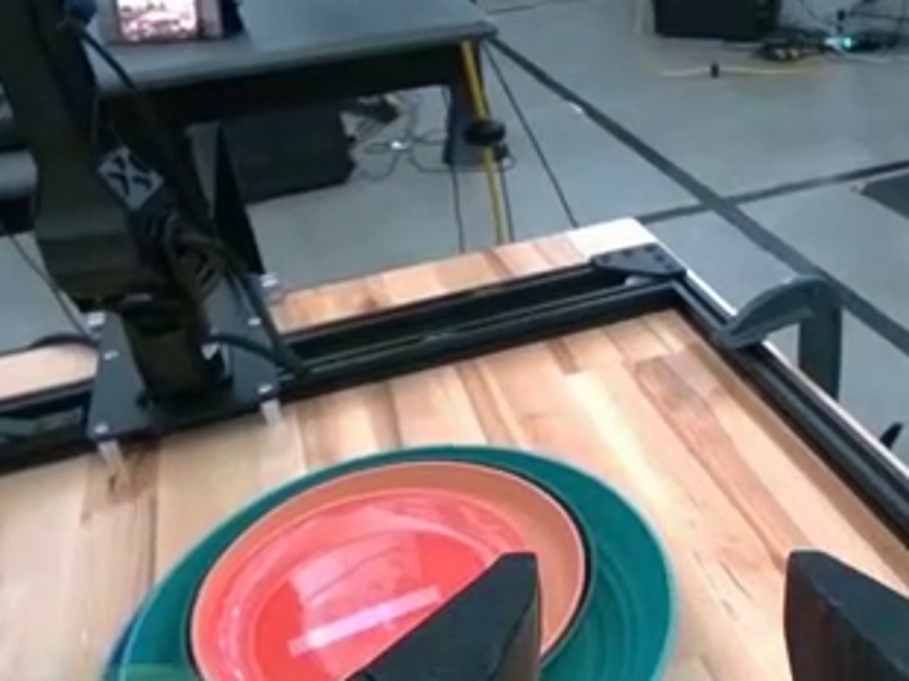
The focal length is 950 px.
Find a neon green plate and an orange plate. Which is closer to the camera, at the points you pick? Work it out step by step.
Neon green plate: pixel (603, 670), depth ≈ 40.5 cm
Orange plate: pixel (337, 574), depth ≈ 47.8 cm
Comparison: 40.5 < 47.8
Answer: neon green plate
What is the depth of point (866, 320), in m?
2.234
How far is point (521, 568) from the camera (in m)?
0.099
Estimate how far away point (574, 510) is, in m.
0.483
